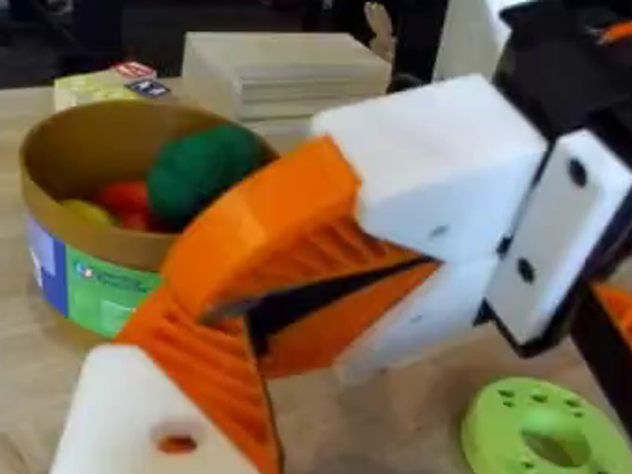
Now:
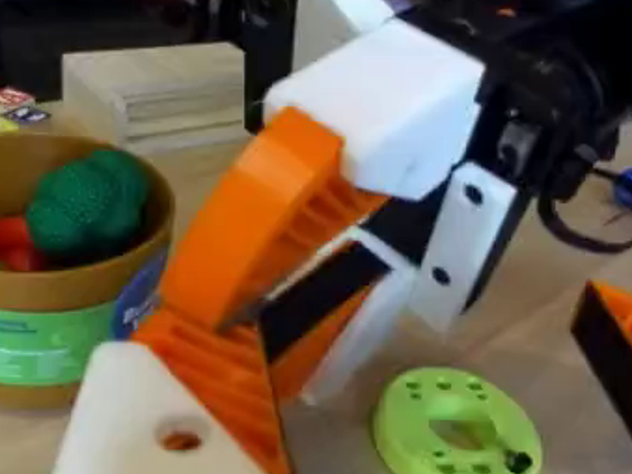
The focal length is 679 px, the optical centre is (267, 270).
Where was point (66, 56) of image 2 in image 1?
[189, 35]
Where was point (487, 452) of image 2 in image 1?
[579, 471]
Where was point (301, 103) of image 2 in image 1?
moved
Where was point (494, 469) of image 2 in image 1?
out of view
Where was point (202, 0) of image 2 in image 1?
out of view
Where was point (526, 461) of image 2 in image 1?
out of view
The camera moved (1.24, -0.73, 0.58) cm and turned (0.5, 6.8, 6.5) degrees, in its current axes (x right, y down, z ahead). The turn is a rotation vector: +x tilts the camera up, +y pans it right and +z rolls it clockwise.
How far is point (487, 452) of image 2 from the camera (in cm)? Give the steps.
In image 1: (579, 471)
Lens distortion: small
With the camera's turn undone = (579, 471) rotated by (-0.5, -6.8, -6.5) degrees = (506, 437)
Disparity in x = 506 - 487 = 19 px
Pixels from centre = 506 - 267 = 239 px
Depth = (focal length * move right - pixels from centre * move ahead) / disparity = (679 * 1.24 - 239 * 0.58) / 19 = (841.96 - 138.62) / 19 = 703.34 / 19 = 37.0 cm
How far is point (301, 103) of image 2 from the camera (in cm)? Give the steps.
In image 1: it moved, so can't triangulate
Estimated depth ≈ 17.3 cm
